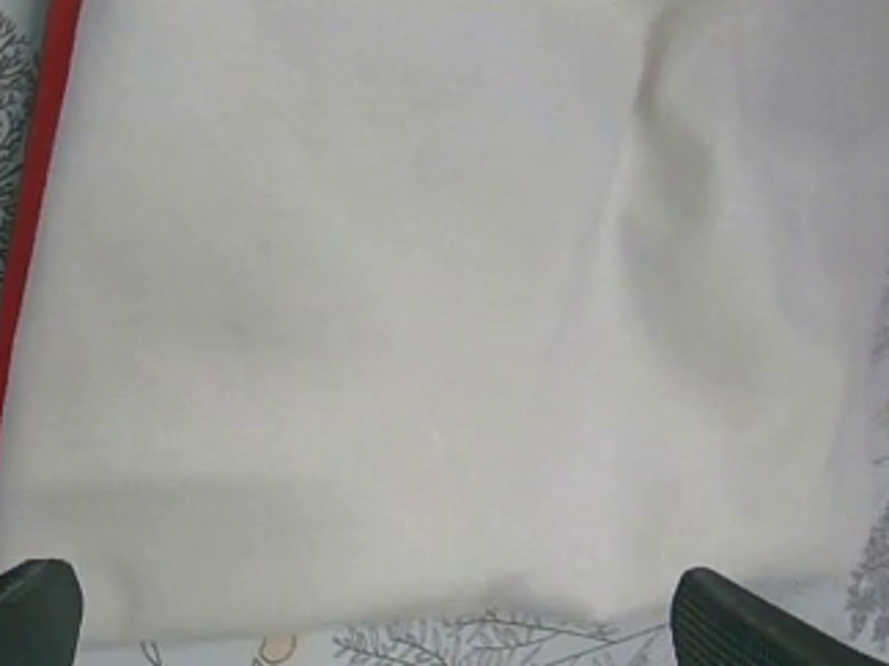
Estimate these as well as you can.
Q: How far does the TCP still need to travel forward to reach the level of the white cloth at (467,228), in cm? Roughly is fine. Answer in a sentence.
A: Projected onto the approach axis, the distance from the fingertips to the white cloth at (467,228) comes to 9 centimetres.
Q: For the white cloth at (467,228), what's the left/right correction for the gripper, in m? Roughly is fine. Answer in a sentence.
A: The sideways correction needed to align the end effector with the white cloth at (467,228) is 0.02 metres to the right.
